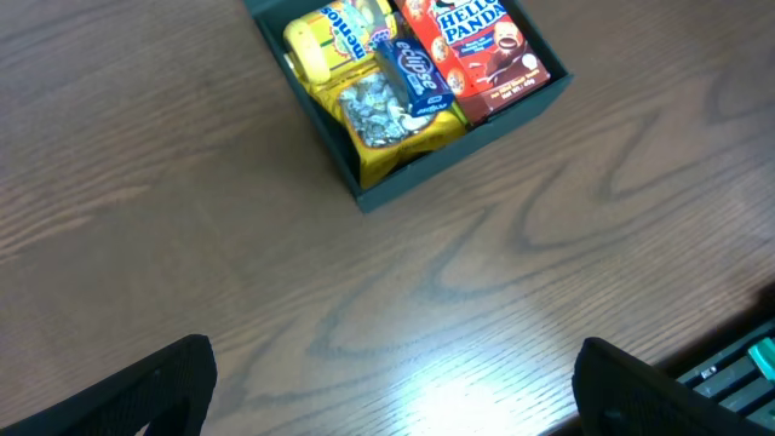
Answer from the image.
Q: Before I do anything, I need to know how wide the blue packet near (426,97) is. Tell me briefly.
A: A gripper closing on the blue packet near (426,97) needs an opening of about 0.039 metres.
